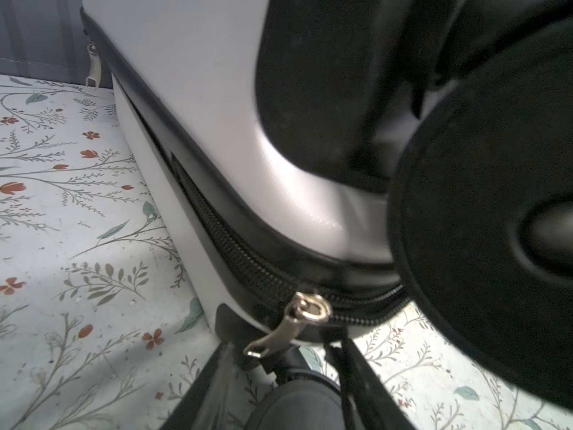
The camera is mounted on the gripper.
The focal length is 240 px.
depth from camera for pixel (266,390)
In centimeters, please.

15.7 centimeters

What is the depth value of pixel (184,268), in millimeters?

200 millimeters

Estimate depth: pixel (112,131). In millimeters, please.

304 millimeters

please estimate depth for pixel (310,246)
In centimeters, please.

7.6 centimeters

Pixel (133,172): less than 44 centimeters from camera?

yep

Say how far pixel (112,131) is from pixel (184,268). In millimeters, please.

221 millimeters

